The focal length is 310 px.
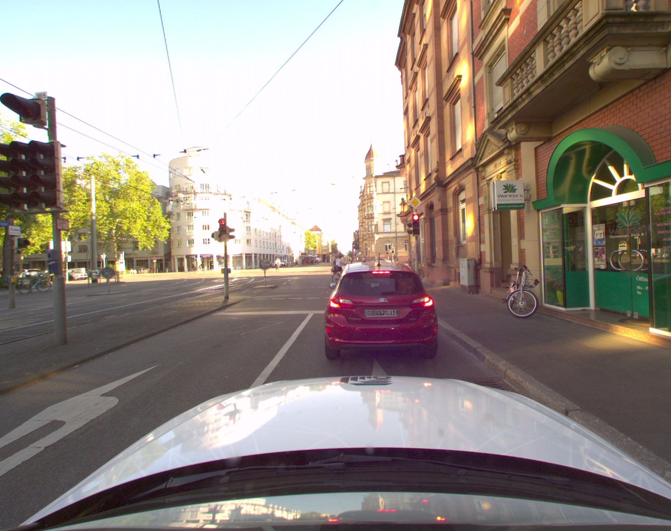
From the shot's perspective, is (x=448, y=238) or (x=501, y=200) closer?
(x=501, y=200)

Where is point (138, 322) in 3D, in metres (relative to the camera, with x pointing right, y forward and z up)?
(-4.63, 7.91, -1.33)

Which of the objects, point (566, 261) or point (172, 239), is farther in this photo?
point (172, 239)

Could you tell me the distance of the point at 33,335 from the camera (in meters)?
7.15

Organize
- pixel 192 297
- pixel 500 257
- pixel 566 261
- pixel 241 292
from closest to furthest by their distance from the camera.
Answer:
pixel 566 261 < pixel 500 257 < pixel 192 297 < pixel 241 292

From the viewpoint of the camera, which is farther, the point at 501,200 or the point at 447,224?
the point at 447,224

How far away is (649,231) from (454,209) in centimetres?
917

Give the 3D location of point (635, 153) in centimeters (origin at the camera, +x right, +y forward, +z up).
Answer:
(451, 429, 166)

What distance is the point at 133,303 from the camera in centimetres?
1253

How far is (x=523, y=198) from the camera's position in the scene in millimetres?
7281

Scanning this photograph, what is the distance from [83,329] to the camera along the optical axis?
24.8 feet

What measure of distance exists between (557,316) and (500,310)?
136cm

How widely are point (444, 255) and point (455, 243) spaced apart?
3.54 feet

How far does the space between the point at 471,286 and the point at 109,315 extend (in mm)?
11452

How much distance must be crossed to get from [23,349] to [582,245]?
10973 mm

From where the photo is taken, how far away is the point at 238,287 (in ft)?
59.7

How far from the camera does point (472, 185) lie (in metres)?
11.1

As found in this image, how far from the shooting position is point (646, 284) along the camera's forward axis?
14.8 feet

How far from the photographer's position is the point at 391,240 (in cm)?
6190

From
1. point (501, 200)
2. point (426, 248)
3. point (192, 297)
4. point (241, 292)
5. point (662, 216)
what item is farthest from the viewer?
point (426, 248)

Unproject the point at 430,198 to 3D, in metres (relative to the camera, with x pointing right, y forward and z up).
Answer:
(4.99, 15.81, 3.45)

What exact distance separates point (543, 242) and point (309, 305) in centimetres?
700

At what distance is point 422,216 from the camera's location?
1822 centimetres
